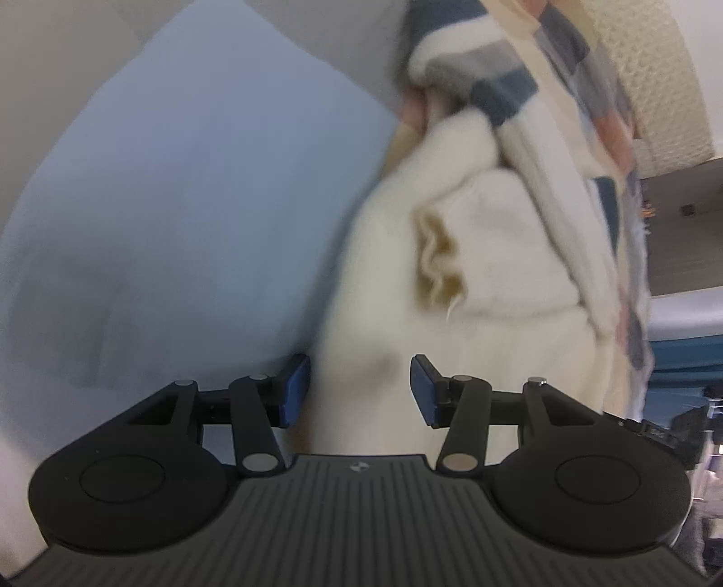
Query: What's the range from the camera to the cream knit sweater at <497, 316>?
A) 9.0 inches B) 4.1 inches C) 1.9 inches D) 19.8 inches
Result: A
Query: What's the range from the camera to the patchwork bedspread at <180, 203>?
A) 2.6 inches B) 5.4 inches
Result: B
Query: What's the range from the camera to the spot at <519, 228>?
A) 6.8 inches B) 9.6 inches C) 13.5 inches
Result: B
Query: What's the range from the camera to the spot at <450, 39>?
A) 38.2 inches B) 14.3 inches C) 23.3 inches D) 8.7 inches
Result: D
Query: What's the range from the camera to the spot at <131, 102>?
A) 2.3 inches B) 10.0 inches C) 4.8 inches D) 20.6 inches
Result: C
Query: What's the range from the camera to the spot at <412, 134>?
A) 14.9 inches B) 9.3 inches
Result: B
